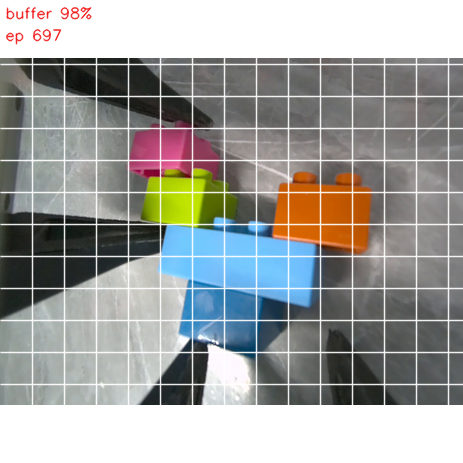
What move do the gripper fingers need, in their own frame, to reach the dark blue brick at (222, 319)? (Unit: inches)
left by 0.5 in, up by 0.8 in, back by 0.3 in
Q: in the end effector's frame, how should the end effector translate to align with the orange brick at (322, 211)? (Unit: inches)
right by 0.8 in, up by 2.1 in
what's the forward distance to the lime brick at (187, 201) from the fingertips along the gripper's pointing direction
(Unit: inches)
0.9 in
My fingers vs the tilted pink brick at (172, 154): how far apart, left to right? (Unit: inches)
left by 1.5 in
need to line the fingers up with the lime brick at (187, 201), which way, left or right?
left
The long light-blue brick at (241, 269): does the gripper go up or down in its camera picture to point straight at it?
up
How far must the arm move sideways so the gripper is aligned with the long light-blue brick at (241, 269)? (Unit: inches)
left by 0.3 in
